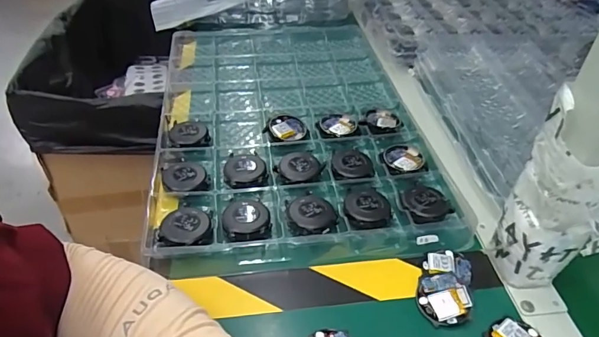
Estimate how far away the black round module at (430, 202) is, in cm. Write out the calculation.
Endpoints: (401, 203), (450, 203)
Real size ≈ 4.7 cm
Size in the image = 450 - 401 = 49 px
Focal length ≈ 430 px
Depth = focal length · real size / size in the image = 430 · 4.7 / 49 = 41.2 cm
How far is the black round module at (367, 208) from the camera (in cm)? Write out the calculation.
Endpoints: (343, 208), (391, 208)
Real size ≈ 4.5 cm
Size in the image = 391 - 343 = 48 px
Depth = focal length · real size / size in the image = 430 · 4.5 / 48 = 40.3 cm
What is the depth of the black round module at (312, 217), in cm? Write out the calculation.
Endpoints: (287, 215), (337, 215)
Real size ≈ 4.7 cm
Size in the image = 337 - 287 = 50 px
Depth = focal length · real size / size in the image = 430 · 4.7 / 50 = 40.4 cm
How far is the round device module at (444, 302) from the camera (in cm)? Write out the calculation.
Endpoints: (415, 300), (472, 300)
Real size ≈ 4.5 cm
Size in the image = 472 - 415 = 57 px
Depth = focal length · real size / size in the image = 430 · 4.5 / 57 = 33.9 cm
